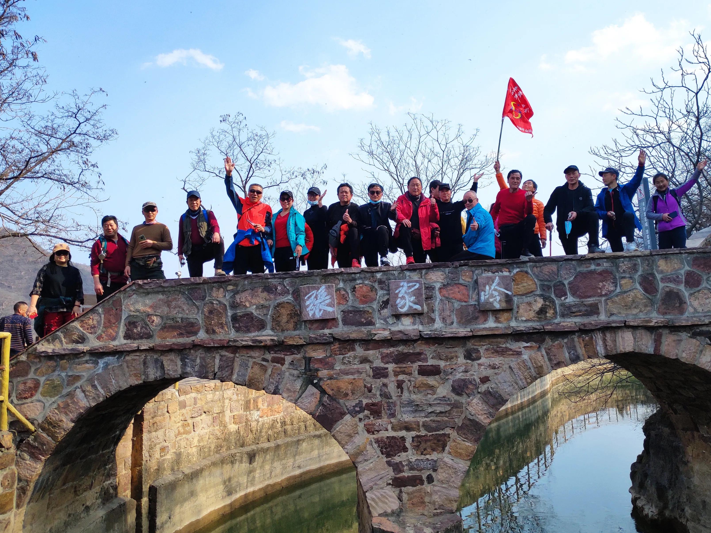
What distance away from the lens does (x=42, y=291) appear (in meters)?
6.83

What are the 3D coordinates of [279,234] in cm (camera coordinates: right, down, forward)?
(-87, -37, 679)

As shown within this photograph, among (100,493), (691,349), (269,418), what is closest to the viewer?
(691,349)

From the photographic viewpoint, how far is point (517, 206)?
22.1 feet

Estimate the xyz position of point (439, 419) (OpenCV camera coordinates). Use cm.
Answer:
(83, 150, 579)

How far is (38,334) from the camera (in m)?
7.13

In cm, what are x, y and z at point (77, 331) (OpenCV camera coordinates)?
(-283, 66, 618)

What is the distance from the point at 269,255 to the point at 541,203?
3.36 metres

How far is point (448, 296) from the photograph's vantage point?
591 centimetres

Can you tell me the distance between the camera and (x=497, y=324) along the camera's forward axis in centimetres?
581

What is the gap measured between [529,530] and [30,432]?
24.5ft

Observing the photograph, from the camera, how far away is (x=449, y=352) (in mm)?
5862

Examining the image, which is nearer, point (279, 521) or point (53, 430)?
point (53, 430)

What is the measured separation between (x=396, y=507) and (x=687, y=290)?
11.7 ft

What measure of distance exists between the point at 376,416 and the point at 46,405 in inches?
131

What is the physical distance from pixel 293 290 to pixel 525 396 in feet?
55.0

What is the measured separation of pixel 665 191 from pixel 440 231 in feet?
8.56

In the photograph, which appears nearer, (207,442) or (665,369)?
(665,369)

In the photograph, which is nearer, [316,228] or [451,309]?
[451,309]

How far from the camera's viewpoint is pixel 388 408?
19.2ft

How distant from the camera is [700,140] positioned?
434 inches

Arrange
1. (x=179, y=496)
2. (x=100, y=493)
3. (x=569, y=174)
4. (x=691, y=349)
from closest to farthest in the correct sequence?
(x=691, y=349) → (x=569, y=174) → (x=100, y=493) → (x=179, y=496)

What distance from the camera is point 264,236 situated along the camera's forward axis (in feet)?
22.1
